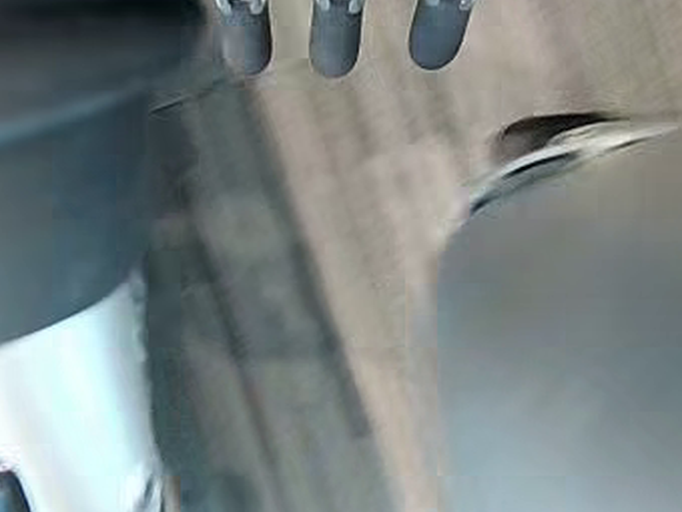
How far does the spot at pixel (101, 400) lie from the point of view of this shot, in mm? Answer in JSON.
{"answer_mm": 77}
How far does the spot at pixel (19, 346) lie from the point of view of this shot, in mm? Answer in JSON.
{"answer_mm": 68}
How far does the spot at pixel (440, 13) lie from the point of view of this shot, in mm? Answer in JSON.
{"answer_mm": 142}
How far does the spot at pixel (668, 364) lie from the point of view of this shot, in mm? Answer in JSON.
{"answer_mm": 110}
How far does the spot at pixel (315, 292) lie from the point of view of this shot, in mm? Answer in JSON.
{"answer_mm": 706}
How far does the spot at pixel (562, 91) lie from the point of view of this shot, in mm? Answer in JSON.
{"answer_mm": 553}
